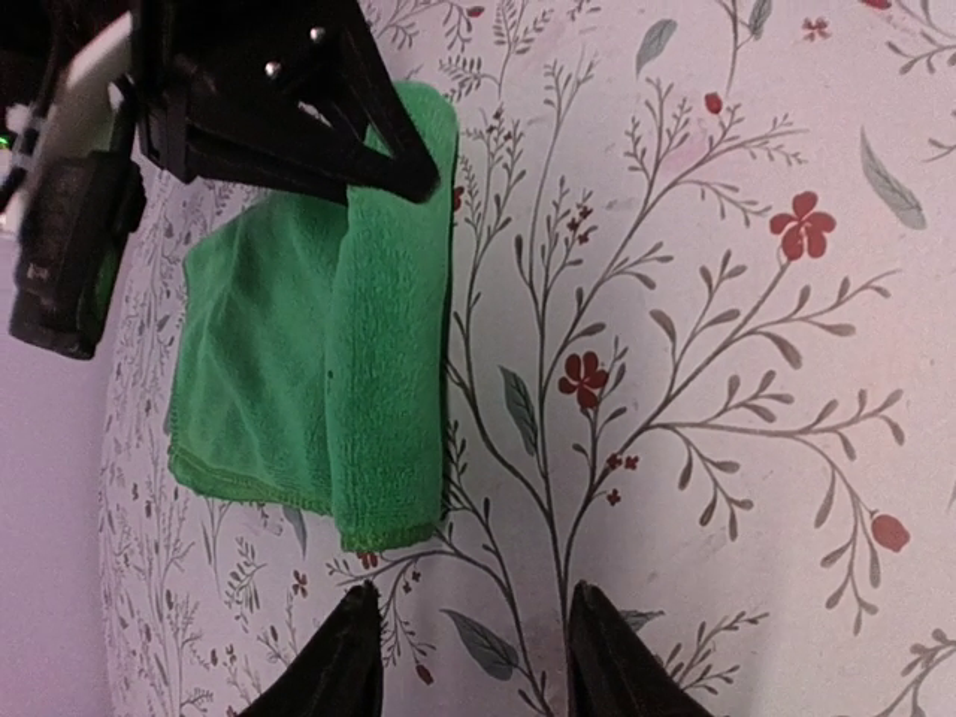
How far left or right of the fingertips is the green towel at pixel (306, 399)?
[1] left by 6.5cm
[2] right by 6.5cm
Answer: 1
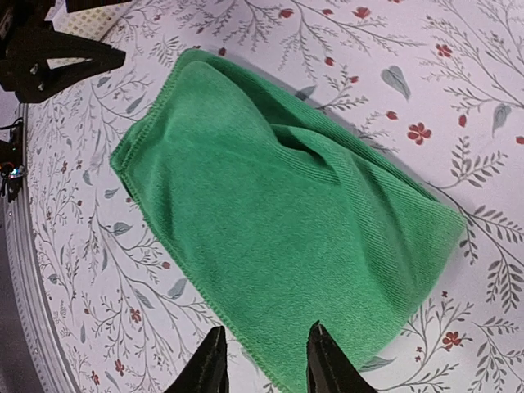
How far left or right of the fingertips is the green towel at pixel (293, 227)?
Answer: Right by 1.9cm.
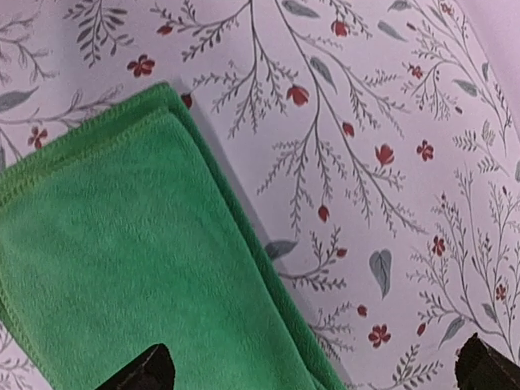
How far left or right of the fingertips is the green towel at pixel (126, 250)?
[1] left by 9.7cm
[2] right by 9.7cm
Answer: 1
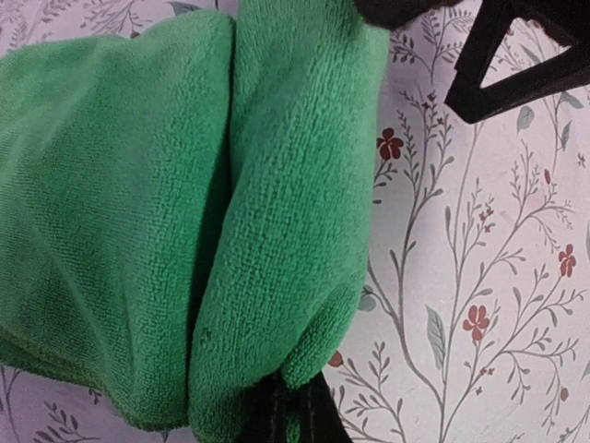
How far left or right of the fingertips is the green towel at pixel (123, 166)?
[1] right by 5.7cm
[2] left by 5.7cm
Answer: 2
